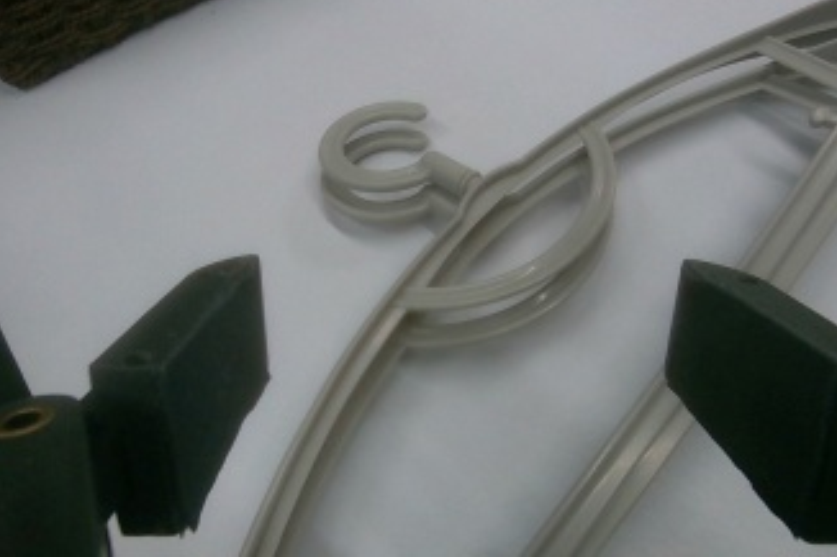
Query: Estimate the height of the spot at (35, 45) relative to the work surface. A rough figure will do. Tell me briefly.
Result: It's 0.02 meters up.
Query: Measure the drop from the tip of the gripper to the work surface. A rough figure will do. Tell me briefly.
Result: The tips are 0.10 meters up.
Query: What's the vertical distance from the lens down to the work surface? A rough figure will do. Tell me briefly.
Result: It's 0.20 meters up.
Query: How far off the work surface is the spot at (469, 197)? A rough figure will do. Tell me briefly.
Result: Its height is 0.03 meters.
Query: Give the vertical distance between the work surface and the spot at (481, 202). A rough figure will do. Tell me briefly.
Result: It's 0.02 meters up.
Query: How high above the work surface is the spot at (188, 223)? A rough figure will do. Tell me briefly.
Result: It's 0.00 meters up.
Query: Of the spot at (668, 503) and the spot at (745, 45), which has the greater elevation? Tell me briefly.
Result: The spot at (745, 45) is higher.
